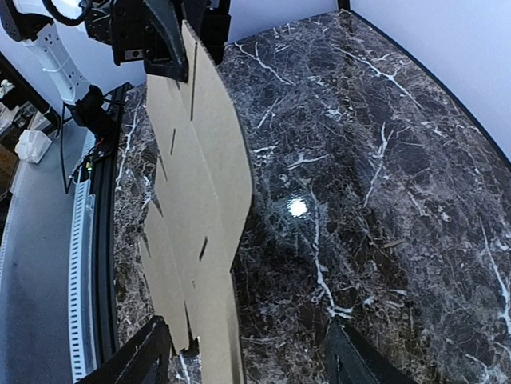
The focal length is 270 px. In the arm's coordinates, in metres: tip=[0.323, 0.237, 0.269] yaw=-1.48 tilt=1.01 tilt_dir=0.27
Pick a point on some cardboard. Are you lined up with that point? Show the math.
Cardboard: at (203, 172)
Spot straight below the gripper: (304, 336)
Offset right in the picture ~ -0.031 m
Offset up in the picture ~ 0.086 m
Picture right, in the arm's axes = (cos(yaw), sin(yaw)) = (cos(-1.48), sin(-1.48)) = (0.091, -0.996)
Picture up, in the arm's axes = (-sin(yaw), cos(yaw)) = (0.996, 0.091)
Move = offset right * picture right + offset up * picture up = -0.031 * (0.091, -0.996) + 0.086 * (0.996, 0.091) = (0.083, 0.039) m
Target = tip + move = (0.323, 0.237) + (0.083, 0.039) = (0.406, 0.276) m
Distance to move = sqrt(0.083**2 + 0.039**2) = 0.092 m
Lined up (within 0.02 m)? 0.092 >= 0.02, so no
